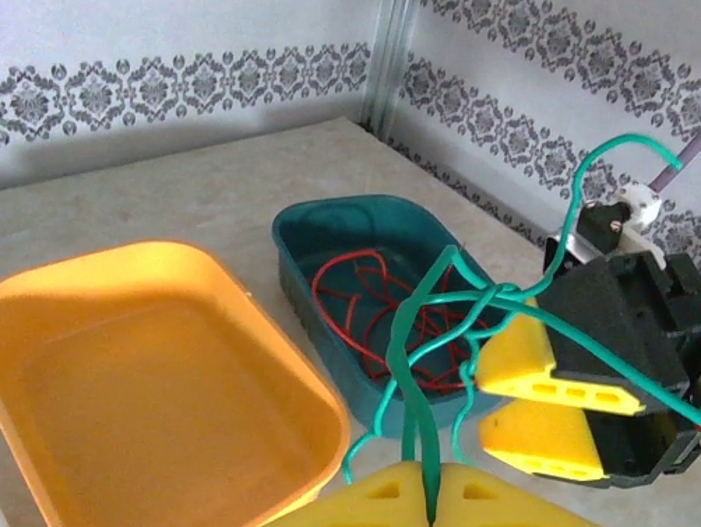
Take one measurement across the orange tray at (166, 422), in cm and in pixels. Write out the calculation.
Actual size ≈ 16.8 cm
Opposite edges: (26, 482), (263, 313)
Size in pixels = √((263 − 26)² + (482 − 313)²) = 291 px
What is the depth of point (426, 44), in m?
0.76
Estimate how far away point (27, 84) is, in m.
0.49
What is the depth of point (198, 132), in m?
0.66
